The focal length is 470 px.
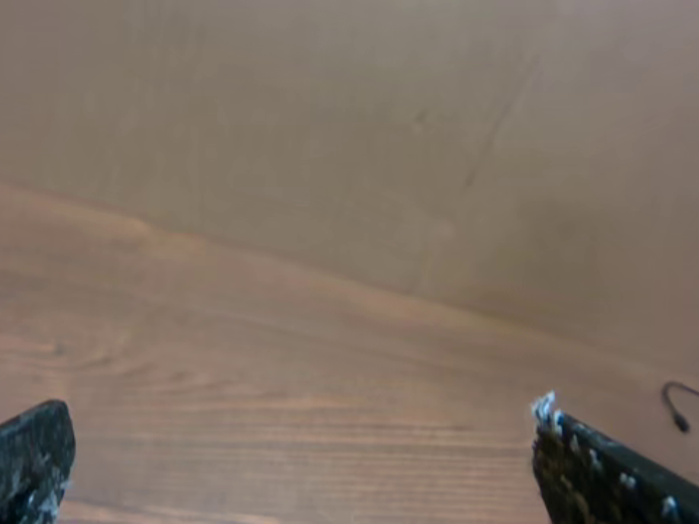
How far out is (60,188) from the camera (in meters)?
0.53

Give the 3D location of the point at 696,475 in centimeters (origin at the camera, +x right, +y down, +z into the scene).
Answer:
(39.4, 24.3, 56.7)

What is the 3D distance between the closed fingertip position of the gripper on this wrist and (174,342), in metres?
0.34

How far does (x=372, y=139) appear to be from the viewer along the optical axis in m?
0.58

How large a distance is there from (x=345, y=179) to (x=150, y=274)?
0.26m

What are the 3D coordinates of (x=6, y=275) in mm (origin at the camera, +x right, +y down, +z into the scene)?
(-297, 12, 384)

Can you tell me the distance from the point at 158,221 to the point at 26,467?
539 millimetres

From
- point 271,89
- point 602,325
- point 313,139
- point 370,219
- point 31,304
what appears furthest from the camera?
point 602,325

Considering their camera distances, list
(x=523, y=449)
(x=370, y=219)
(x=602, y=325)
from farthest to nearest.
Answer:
(x=602, y=325), (x=370, y=219), (x=523, y=449)

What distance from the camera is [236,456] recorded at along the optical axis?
0.33 metres

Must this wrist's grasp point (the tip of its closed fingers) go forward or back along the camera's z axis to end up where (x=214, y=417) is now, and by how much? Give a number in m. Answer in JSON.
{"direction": "forward", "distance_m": 0.253}

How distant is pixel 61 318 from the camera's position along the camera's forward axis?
36.9 cm

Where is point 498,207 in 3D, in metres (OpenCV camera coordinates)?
(0.202, -0.075, 0.665)

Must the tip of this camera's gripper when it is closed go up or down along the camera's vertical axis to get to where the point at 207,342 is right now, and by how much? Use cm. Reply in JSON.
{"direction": "down", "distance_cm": 3.9}

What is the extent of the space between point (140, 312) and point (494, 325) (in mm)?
503

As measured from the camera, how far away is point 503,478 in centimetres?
42.4

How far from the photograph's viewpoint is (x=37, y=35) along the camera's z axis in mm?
461

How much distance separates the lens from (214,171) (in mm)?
561

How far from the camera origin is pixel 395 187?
62.0cm

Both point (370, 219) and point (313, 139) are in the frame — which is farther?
point (370, 219)

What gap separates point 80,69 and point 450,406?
526mm

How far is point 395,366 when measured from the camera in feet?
1.67

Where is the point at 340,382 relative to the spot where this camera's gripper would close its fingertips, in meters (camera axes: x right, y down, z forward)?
(-0.001, 0.079, 0.353)

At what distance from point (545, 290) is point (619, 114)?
0.865 ft

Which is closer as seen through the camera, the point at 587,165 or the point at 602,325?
the point at 587,165

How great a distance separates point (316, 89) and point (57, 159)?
310mm
